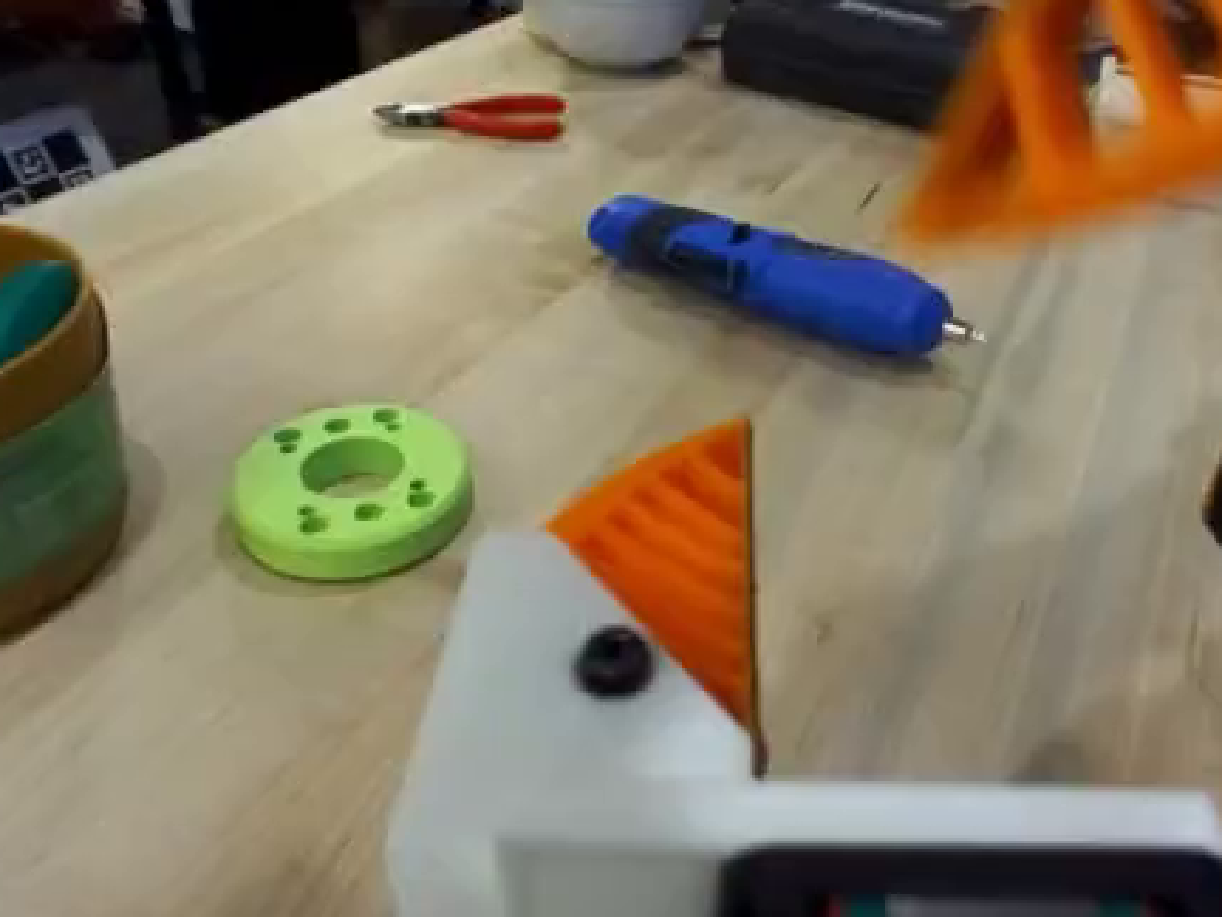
Set the gripper width for the round green disc: how wide is it? About 8.6 centimeters, judging by the image.
